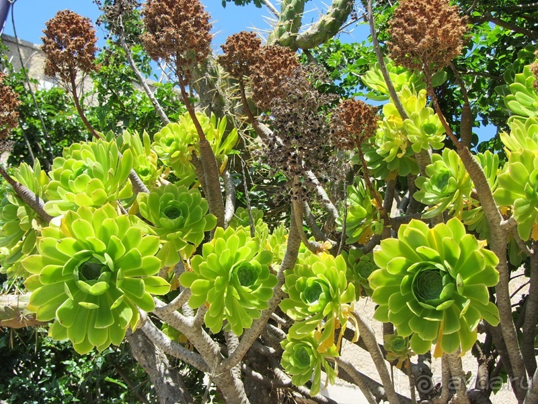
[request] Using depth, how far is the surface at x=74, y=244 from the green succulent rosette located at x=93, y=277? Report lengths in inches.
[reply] 2.2 inches
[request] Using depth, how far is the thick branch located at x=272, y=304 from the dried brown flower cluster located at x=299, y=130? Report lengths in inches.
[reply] 13.2 inches
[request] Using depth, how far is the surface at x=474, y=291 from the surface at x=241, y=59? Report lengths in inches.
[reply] 24.0 inches
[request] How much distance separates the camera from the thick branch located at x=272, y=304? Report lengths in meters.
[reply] 1.351 meters
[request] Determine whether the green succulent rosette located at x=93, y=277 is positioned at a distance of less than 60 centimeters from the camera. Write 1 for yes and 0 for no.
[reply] 0
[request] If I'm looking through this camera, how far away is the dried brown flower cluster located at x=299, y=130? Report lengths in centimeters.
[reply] 116.9 centimeters
